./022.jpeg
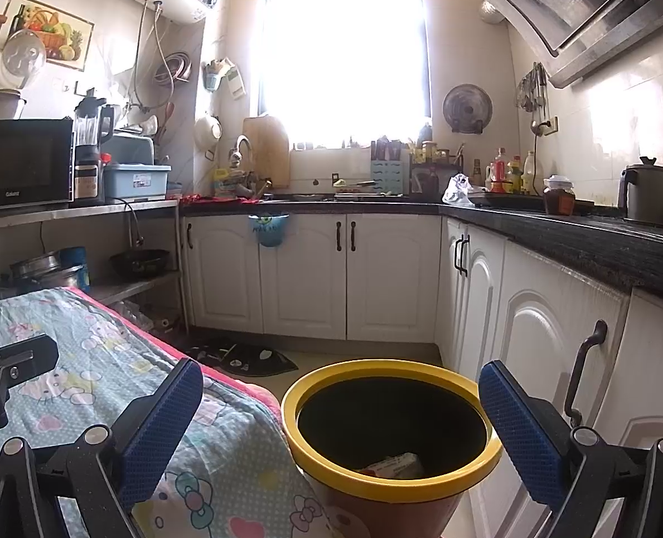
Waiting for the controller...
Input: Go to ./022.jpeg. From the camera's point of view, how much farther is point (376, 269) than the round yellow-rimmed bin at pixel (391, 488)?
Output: 126 centimetres
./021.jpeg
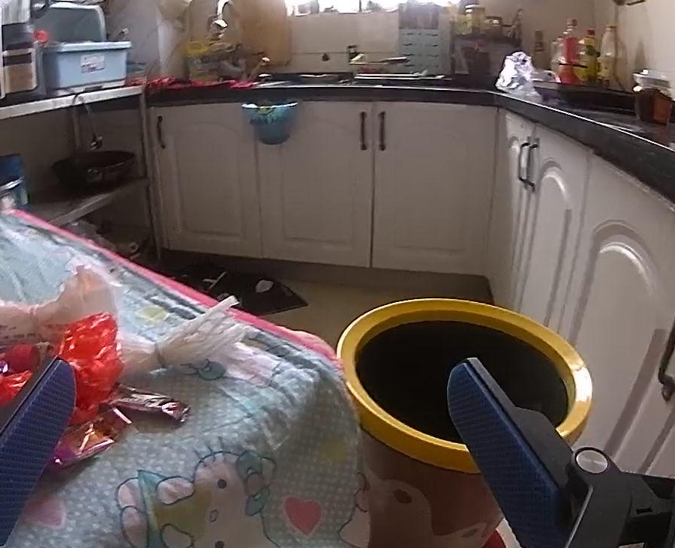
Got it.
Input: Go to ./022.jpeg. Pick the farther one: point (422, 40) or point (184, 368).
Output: point (422, 40)
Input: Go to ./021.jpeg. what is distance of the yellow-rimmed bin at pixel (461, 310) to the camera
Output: 56 centimetres
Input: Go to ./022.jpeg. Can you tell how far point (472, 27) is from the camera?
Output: 167 centimetres
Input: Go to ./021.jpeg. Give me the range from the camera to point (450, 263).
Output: 162 centimetres
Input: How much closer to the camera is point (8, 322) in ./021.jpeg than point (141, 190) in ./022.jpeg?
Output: 104 centimetres
